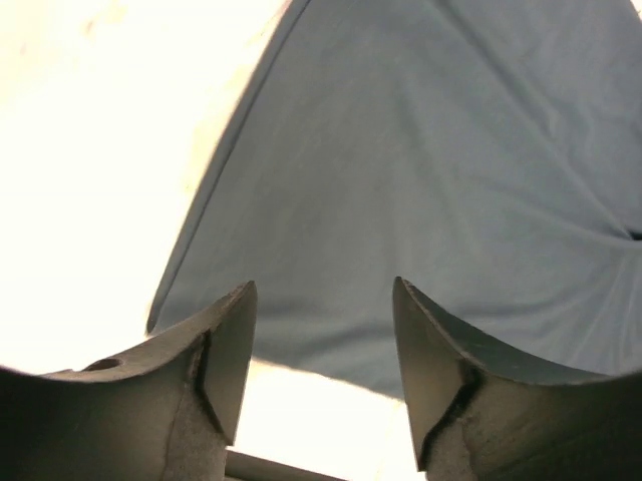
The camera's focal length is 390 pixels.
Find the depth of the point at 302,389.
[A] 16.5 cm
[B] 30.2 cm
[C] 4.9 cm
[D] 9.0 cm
[B]
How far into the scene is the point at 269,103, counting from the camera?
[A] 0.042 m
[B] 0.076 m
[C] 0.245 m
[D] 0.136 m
[C]
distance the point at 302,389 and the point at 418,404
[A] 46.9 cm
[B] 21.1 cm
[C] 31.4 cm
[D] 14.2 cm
[B]
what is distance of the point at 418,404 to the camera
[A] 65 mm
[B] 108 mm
[B]
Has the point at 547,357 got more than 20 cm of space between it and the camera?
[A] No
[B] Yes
[B]
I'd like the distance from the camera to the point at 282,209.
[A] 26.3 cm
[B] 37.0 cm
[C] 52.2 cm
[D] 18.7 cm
[A]
